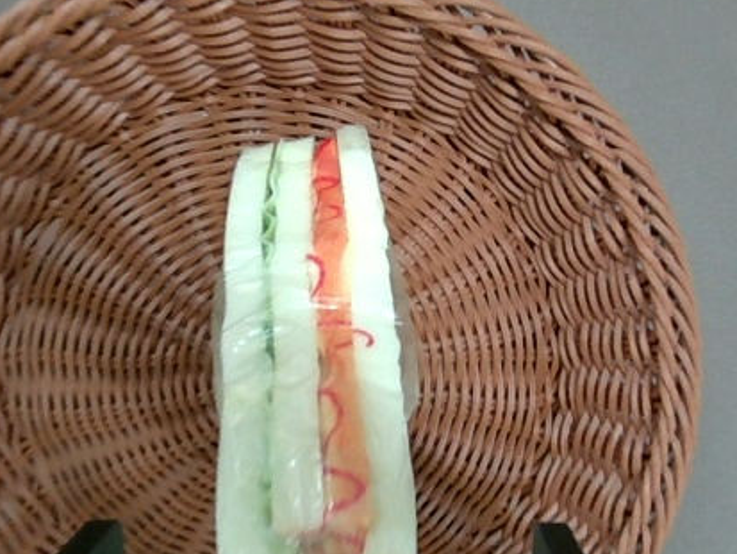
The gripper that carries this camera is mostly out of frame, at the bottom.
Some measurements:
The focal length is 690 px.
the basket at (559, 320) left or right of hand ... right
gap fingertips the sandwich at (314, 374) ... 42 mm
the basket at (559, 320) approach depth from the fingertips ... 116 mm
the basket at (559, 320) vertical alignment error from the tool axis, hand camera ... 30 mm up
